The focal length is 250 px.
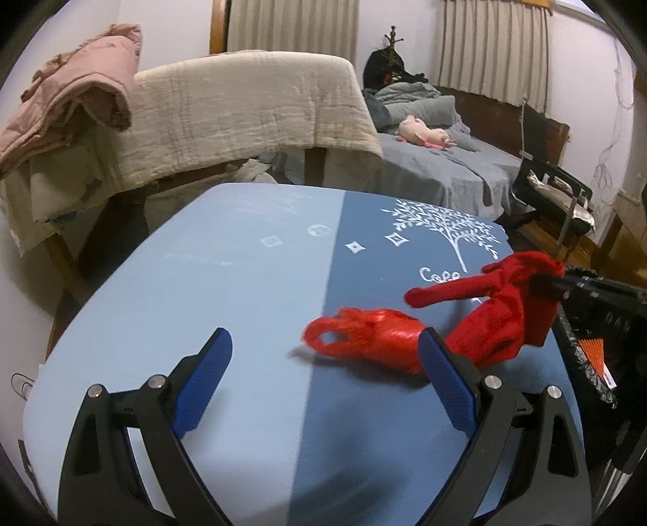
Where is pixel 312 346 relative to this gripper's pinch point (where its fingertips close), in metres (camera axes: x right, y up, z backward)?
(-0.009, -0.024, -0.044)

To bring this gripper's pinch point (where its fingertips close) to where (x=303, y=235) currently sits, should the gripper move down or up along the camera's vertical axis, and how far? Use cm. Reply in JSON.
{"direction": "up", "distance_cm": 7.3}

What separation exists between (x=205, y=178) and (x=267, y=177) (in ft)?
1.777

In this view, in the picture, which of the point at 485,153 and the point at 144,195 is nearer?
the point at 485,153

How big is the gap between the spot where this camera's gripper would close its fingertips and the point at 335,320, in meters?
0.039

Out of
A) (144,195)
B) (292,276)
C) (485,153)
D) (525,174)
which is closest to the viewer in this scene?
(292,276)

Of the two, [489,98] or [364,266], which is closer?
[364,266]

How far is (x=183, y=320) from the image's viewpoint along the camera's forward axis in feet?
0.669

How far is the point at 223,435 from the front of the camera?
0.426ft

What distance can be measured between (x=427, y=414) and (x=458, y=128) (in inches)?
74.86

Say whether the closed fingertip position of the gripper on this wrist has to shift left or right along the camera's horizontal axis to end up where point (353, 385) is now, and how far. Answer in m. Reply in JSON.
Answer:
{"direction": "right", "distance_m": 0.021}

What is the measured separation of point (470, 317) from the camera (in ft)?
0.529

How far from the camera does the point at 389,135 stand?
1.347m

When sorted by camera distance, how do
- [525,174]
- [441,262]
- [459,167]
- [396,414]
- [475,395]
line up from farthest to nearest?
[525,174], [459,167], [441,262], [396,414], [475,395]

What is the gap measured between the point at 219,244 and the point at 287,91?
434mm

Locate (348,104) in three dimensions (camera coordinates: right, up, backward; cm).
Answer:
(6.0, 41.6, -54.7)

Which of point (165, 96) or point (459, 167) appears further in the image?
point (459, 167)

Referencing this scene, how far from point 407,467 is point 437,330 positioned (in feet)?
0.421

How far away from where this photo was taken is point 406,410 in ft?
0.500

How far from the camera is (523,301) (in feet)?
0.505

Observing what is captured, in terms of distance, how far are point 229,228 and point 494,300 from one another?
0.325 metres

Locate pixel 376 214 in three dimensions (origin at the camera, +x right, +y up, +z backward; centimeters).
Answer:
(7.9, 7.9, -37.5)

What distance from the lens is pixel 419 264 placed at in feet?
0.938

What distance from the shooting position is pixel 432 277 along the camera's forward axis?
267mm

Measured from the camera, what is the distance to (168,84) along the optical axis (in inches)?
13.44

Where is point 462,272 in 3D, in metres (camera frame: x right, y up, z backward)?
(0.170, -0.009, -0.277)

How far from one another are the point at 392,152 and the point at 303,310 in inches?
37.73
